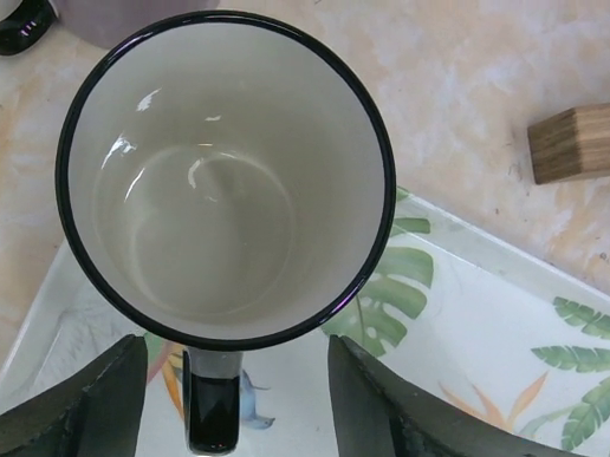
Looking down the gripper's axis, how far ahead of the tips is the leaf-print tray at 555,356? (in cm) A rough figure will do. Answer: 5 cm.
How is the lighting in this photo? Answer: Fairly bright and even, with some reflections.
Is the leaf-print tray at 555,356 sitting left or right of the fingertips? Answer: Right.
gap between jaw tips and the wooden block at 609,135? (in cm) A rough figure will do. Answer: 20 cm.
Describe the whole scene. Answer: A white mug with a black rim and a dark handle is seen from above, between two dark gripper fingers. Below it is a white tray printed with green leaves and orange flower shapes, resting on a beige marbled surface. Part of a wooden object shows at the right edge, and part of a purplish-grey item with a black piece shows at the top left.
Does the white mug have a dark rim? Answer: Yes, the white mug has a black rim.
